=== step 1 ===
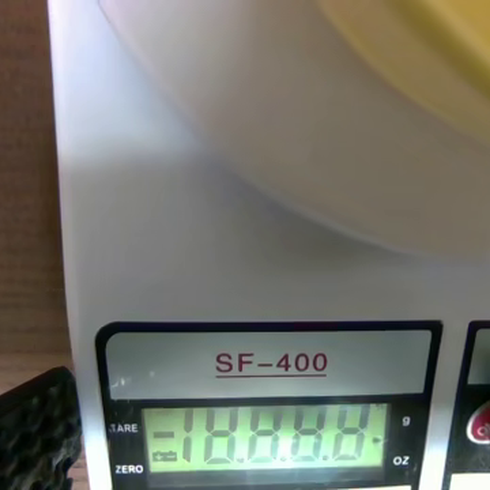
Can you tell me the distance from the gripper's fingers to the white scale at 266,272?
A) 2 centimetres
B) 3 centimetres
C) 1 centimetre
B)
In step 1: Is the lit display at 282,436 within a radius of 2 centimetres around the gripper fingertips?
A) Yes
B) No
A)
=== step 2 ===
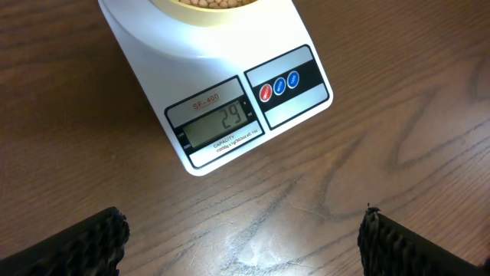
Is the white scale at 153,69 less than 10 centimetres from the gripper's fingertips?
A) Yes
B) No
B)
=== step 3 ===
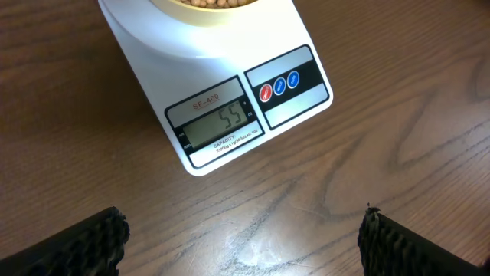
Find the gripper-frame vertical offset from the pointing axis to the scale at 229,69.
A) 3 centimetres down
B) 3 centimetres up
B)
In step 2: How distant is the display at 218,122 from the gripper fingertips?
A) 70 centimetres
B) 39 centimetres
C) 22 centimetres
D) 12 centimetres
D)
